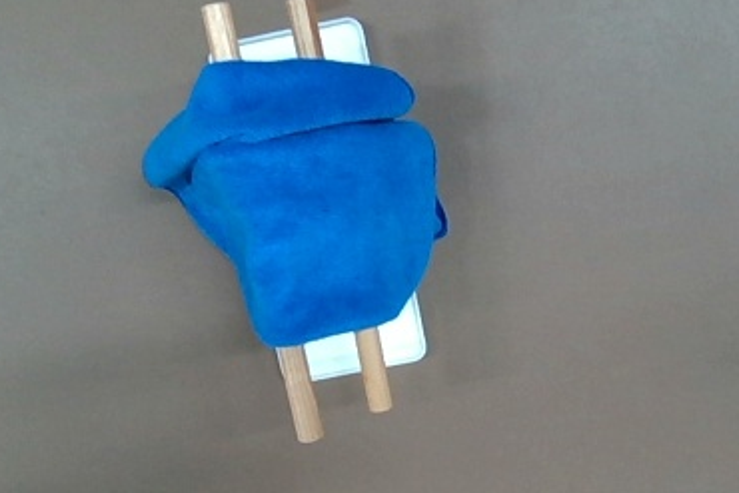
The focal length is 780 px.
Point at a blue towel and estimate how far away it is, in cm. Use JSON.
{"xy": [294, 162], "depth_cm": 40.5}
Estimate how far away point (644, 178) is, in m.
0.541
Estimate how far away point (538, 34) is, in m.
0.523
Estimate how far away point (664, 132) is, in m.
0.535
